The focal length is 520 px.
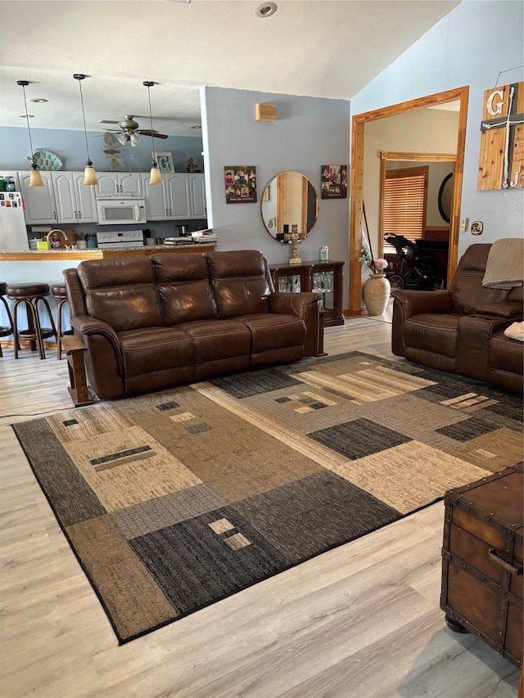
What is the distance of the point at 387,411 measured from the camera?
3.59m

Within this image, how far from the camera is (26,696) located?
1532mm

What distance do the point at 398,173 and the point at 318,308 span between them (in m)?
6.02

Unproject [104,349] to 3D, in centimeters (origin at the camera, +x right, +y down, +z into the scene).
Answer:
(-114, 1, 379)

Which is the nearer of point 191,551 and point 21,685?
point 21,685

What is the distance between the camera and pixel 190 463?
115 inches

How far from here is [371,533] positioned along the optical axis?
226 centimetres

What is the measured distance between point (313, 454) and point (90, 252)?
3.41 meters

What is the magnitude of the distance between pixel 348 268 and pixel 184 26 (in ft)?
11.3

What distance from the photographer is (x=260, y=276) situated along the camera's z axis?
5.05 meters

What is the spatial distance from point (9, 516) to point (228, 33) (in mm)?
4265

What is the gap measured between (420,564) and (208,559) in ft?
2.77

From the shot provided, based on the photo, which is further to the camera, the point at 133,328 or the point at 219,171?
the point at 219,171

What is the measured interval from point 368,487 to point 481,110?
396cm

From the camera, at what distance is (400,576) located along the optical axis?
6.54 ft

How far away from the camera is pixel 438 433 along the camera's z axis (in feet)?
10.5

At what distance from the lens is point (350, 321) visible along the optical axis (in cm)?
661

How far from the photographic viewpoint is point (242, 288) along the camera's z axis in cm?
490

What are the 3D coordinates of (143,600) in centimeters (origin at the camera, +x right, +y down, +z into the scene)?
(-43, 92, 190)

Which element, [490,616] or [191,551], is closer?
[490,616]

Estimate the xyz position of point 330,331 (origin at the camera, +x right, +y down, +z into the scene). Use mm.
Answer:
(797, -200, 6090)

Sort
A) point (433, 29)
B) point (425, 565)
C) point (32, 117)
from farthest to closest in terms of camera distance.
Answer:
point (32, 117) → point (433, 29) → point (425, 565)

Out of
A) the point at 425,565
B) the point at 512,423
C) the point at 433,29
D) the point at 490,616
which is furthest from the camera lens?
the point at 433,29
